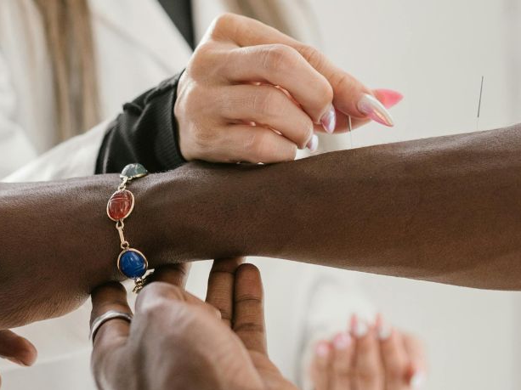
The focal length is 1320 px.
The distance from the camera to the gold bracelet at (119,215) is 62.5 centimetres.
